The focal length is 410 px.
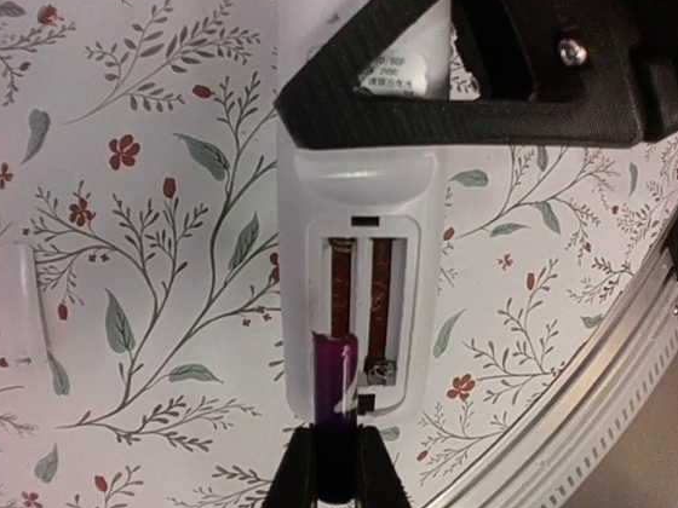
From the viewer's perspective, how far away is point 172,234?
0.184 meters

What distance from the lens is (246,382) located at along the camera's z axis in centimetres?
20.0

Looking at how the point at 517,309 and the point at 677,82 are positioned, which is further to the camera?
the point at 517,309

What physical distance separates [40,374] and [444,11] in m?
0.232

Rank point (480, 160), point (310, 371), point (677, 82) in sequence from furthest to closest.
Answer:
point (480, 160), point (310, 371), point (677, 82)

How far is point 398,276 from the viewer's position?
0.348 ft

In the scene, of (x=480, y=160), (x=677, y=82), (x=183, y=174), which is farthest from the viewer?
(x=480, y=160)

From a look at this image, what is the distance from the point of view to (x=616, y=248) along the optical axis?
26.9cm

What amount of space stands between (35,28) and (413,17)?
0.202 m

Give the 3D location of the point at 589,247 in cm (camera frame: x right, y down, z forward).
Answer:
(17.8, -0.3, 25.9)

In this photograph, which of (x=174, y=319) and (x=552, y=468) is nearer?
(x=174, y=319)

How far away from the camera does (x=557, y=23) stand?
0.227 feet

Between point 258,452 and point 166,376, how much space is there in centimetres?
6.5

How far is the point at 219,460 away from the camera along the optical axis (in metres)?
0.199

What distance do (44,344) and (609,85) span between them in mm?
243

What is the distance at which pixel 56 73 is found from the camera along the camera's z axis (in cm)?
15.9

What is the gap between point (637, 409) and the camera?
0.298 metres

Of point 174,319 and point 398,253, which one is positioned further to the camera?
point 174,319

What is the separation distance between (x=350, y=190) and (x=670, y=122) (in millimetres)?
78

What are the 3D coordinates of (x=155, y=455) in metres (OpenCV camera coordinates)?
(-0.097, 0.109, 0.189)

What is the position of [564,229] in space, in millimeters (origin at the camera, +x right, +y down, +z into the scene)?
(152, -15, 250)

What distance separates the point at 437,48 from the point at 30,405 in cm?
24.2

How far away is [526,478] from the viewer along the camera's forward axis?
262 millimetres
